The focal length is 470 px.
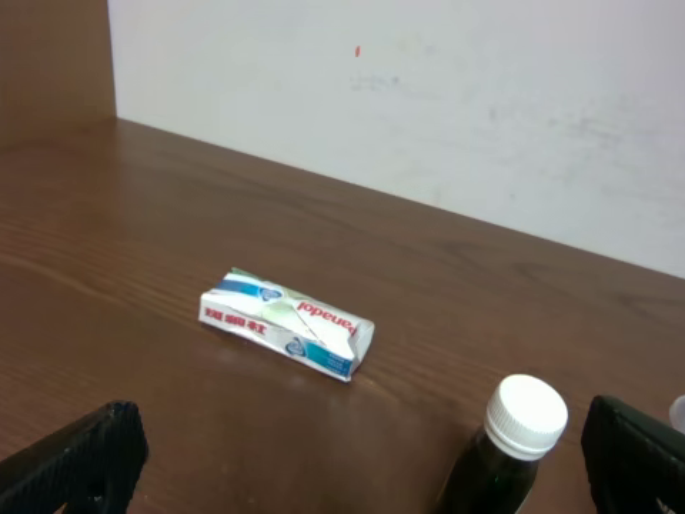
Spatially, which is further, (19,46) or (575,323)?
(19,46)

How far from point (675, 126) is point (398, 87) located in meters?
0.304

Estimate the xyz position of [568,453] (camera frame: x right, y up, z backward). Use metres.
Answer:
(0.044, -0.038, -0.088)

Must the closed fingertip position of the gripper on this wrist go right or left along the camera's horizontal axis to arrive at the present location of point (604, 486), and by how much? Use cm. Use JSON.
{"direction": "right", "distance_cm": 4.3}

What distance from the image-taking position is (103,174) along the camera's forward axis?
539 mm

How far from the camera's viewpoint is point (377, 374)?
0.341 metres

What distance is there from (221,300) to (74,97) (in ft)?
1.503

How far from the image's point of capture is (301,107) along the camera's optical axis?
60.0 centimetres

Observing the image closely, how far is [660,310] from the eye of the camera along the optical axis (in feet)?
1.589

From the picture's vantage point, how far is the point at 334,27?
0.543 m

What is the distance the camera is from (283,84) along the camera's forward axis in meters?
0.593

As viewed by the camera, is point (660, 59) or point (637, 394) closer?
point (637, 394)

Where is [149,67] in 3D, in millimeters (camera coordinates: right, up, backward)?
(-265, 259, -638)

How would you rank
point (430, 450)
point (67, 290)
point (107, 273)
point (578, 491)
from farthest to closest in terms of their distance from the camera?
point (107, 273) → point (67, 290) → point (430, 450) → point (578, 491)

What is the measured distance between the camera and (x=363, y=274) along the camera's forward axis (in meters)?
0.452

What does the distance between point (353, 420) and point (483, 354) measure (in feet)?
0.443

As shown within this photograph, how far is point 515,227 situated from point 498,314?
7.76 inches

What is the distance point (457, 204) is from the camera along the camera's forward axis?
23.47 inches

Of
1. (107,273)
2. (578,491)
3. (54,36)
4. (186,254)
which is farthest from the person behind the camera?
(54,36)

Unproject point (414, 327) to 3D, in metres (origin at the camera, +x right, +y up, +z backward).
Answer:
(0.062, -0.060, -0.395)

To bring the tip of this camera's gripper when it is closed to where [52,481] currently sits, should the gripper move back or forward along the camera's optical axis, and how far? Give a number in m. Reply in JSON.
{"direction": "back", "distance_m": 0.026}

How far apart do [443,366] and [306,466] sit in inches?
5.47

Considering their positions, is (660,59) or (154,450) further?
(660,59)

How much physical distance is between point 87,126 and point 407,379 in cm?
57.8

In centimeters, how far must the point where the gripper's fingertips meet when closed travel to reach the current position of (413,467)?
21.2

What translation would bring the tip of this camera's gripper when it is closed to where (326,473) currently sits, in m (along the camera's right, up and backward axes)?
(-0.011, -0.092, -0.173)

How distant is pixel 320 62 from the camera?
1.857 ft
